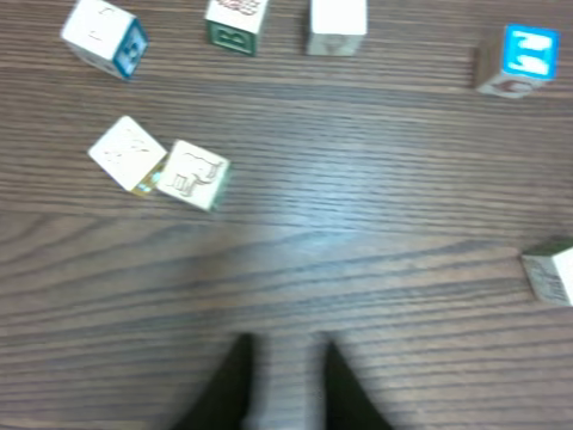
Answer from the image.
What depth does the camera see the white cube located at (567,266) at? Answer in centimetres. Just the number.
21.2

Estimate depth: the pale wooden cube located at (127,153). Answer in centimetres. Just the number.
20.6

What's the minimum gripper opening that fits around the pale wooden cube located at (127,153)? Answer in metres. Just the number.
0.036

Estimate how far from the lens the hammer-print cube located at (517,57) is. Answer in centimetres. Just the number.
21.7

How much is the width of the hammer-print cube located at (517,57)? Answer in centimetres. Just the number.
4.5

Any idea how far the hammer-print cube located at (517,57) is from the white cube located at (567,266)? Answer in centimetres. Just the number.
12.0

